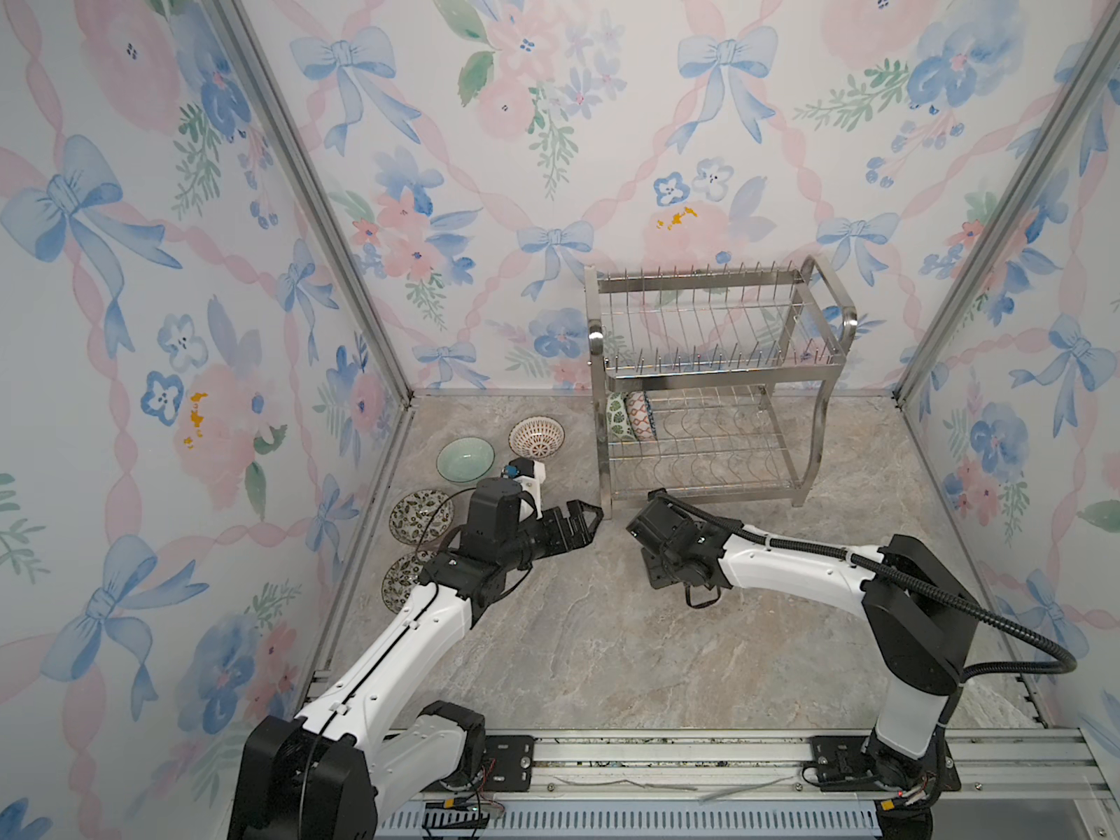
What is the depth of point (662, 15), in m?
0.74
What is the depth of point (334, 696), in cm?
44.5
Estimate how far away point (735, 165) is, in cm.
88.3
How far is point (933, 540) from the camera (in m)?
0.99
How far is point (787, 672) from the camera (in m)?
0.84
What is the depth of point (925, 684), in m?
0.50
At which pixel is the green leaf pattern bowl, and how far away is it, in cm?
(619, 427), 103.4 cm
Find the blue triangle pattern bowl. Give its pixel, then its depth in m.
(636, 403), 1.037 m
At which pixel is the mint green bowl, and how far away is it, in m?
(465, 460), 1.074 m
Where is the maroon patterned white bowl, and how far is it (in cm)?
(537, 436), 112.8 cm
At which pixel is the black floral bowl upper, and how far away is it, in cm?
(419, 516), 100.2 cm
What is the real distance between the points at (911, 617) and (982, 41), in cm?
82.7
